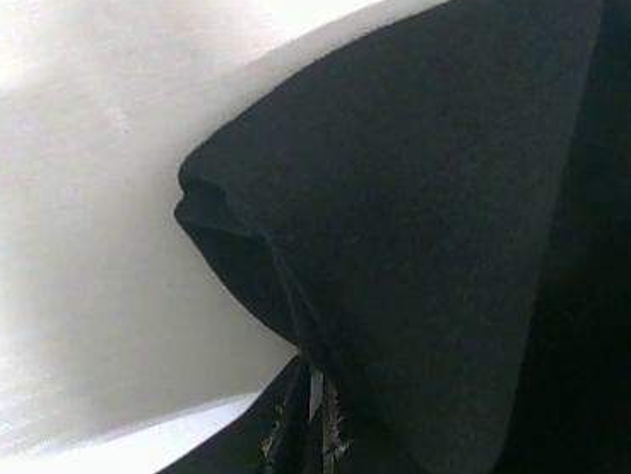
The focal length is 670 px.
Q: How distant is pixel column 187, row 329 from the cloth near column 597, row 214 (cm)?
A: That's roughly 9.4 cm.
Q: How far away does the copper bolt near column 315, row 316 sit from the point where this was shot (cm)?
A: I don't see the copper bolt anywhere in the frame.
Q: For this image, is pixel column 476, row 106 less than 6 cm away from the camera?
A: no
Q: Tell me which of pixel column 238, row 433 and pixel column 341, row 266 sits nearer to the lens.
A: Should be pixel column 238, row 433.
